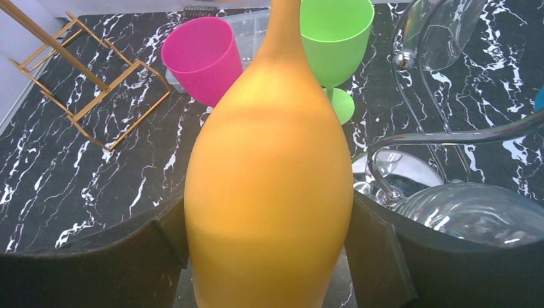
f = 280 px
> Compute the depth of point column 65, row 31 in camera coordinates.
690 millimetres.
> Tell me the distance from the viewpoint to point column 88, row 52.
601 millimetres.
> Depth difference? point column 42, row 154 vs. point column 215, row 230.
402 millimetres.
> If I'm looking through this camera, how far away is point column 393, row 221?
89 millimetres.
